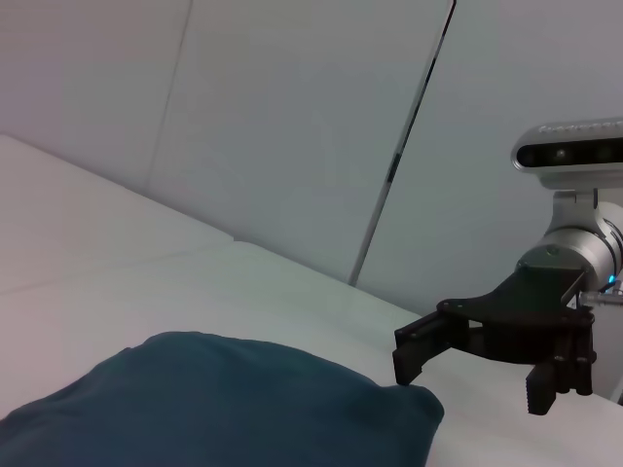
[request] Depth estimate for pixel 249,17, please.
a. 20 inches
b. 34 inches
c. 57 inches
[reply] b
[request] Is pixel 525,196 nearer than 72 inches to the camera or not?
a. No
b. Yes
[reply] b
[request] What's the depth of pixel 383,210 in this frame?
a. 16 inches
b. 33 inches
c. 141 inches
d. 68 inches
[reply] b
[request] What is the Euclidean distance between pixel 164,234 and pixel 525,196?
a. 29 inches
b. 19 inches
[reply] b
